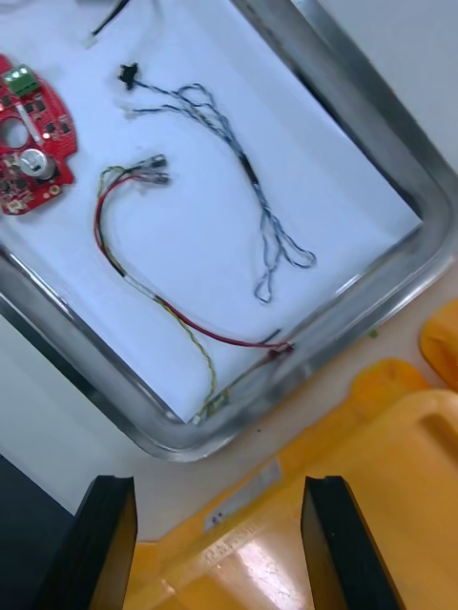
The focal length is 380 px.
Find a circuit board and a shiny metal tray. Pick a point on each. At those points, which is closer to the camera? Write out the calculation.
Circuit board: at (38, 168), depth ≈ 22.6 cm
Shiny metal tray: at (307, 39), depth ≈ 20.2 cm
Comparison: 20.2 < 22.6
Answer: shiny metal tray
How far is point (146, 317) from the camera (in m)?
0.267
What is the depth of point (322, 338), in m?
0.240
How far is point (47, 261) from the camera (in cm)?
26.2
